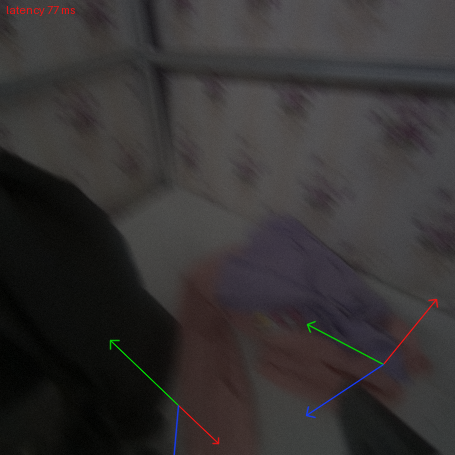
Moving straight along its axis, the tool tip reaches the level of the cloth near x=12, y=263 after 8.6 centimetres.
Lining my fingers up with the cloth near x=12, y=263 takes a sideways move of 10.9 centimetres left.
